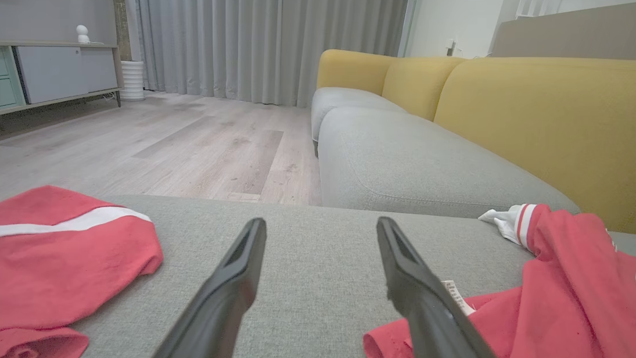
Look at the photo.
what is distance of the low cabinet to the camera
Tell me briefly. The estimated depth of the low cabinet from the camera is 4.8 feet.
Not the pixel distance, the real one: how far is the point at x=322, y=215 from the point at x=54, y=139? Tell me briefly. The estimated distance from the point at x=54, y=139 to the point at x=322, y=215 is 6.5 feet.
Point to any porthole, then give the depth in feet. This photo doesn't show any porthole.
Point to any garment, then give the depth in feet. x=563, y=307, 0.7 feet
